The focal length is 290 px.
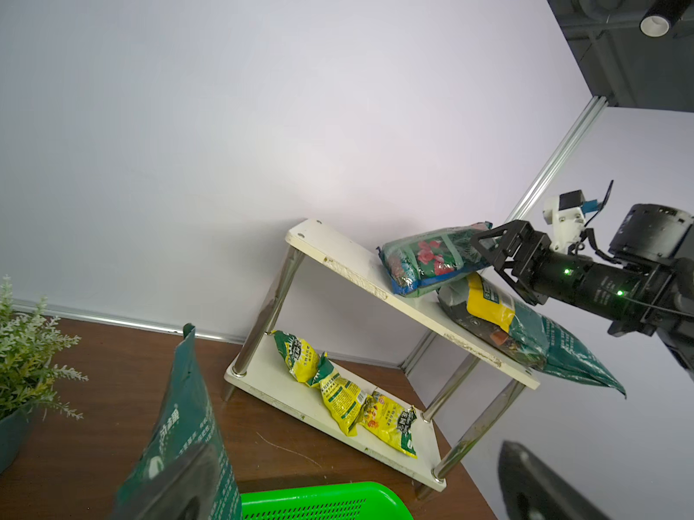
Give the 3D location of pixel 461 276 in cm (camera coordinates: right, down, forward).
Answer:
(19.5, 2.8, 48.8)

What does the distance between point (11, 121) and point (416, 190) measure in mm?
708

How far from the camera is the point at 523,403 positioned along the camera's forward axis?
2.440 ft

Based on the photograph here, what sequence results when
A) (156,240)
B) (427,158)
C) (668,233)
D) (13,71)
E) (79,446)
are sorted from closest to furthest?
(668,233)
(79,446)
(13,71)
(156,240)
(427,158)

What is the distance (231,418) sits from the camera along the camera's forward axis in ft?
1.728

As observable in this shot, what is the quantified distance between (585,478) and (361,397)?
0.521 metres

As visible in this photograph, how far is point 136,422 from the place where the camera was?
0.445 m

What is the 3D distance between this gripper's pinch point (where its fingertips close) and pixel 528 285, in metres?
0.375

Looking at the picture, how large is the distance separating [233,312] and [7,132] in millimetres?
441

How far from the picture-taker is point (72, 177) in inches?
19.21

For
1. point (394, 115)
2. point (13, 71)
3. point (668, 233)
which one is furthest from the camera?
point (394, 115)

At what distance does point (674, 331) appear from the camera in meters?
0.275

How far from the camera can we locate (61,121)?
1.497ft

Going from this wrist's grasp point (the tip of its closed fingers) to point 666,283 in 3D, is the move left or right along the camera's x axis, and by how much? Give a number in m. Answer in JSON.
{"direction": "right", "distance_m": 0.325}

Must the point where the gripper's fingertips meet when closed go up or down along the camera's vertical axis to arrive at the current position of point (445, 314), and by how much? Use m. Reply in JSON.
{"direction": "down", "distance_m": 0.039}

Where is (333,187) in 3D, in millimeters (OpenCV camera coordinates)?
(-28, -144, 650)

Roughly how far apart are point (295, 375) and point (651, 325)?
0.547 metres

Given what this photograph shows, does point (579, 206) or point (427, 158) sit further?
point (427, 158)

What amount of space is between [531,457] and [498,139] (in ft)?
2.690

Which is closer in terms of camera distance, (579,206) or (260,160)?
(579,206)

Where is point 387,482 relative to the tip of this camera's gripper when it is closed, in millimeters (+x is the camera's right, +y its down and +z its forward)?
(82, 373, 481)

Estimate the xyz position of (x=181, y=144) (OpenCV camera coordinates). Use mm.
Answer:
(-281, -183, 519)

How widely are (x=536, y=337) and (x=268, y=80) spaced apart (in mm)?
609

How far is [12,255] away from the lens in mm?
503

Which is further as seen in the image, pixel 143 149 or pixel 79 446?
pixel 143 149

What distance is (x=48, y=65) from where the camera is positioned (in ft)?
1.408

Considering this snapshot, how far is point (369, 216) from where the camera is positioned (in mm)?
713
